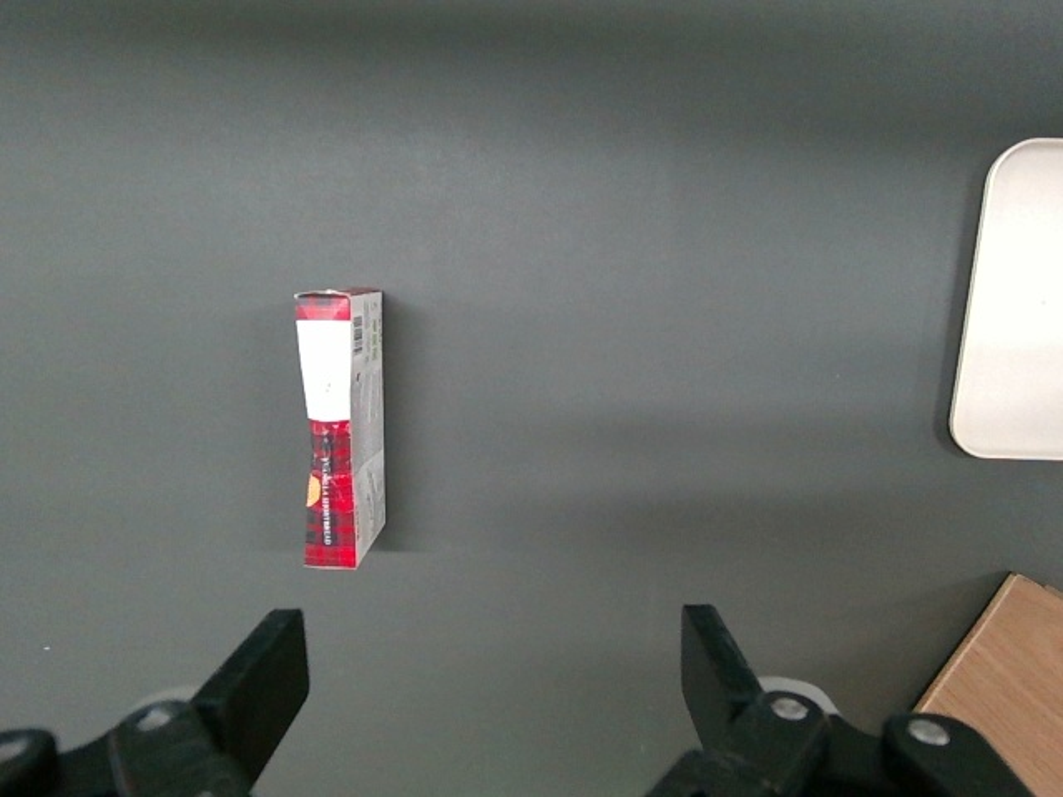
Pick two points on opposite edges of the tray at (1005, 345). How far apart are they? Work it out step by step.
Real span ≈ 25.0 cm
Edges: (1005, 151), (1005, 459)
Span in pixels = 459 - 151 = 308 px
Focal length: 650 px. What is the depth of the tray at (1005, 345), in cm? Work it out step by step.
Depth = focal length * real span / span in pixels = 650 * 25.0 / 308 = 52.8 cm
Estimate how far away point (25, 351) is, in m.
0.521
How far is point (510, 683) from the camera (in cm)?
58.6
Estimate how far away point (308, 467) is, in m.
0.556
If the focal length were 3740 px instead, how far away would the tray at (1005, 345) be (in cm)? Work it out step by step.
Depth = focal length * real span / span in pixels = 3740 * 25.0 / 308 = 303.6 cm
